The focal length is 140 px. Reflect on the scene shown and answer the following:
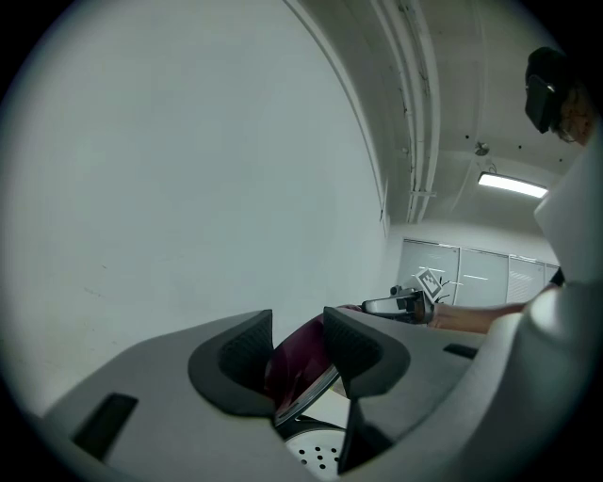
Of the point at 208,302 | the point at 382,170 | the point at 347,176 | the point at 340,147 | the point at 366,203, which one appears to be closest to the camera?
the point at 208,302

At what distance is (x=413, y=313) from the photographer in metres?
0.204

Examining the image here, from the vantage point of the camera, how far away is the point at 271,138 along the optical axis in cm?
27.0

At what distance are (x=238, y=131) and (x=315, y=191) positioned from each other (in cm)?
27.0

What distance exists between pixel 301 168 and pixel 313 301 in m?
0.450

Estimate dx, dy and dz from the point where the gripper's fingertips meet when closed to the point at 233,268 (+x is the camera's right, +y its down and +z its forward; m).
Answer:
(-0.132, 0.000, 0.138)

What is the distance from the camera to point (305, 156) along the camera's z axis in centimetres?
36.7

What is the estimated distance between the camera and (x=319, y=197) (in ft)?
1.469

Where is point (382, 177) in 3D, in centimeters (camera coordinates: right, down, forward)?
(101.6, -77.5, 152.0)

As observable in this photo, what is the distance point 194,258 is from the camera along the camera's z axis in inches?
7.54

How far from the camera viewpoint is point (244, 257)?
0.868ft

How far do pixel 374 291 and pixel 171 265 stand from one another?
7.691 feet

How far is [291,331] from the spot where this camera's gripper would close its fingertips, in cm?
40.0

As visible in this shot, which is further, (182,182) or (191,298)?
(191,298)

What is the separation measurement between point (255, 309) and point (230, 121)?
0.386 m

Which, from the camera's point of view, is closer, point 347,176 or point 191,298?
point 191,298

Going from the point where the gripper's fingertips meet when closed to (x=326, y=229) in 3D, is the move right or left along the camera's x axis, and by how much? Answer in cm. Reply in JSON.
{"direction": "right", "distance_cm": 9.0}

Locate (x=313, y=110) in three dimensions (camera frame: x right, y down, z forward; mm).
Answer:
(44, -418, 361)

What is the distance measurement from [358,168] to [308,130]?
500 mm

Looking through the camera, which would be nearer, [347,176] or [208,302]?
[208,302]

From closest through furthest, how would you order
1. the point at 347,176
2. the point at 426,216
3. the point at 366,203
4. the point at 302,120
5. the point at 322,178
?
the point at 302,120 < the point at 322,178 < the point at 347,176 < the point at 366,203 < the point at 426,216

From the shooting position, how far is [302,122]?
335 millimetres

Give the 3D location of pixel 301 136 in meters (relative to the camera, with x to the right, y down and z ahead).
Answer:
(0.007, -0.290, 0.341)

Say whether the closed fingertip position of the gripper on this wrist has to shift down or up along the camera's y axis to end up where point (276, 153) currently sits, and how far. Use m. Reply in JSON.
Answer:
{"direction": "up", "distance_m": 0.248}

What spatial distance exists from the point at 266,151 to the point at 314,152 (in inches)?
7.53

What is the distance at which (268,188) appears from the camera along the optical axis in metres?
0.287

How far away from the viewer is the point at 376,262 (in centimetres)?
162.6
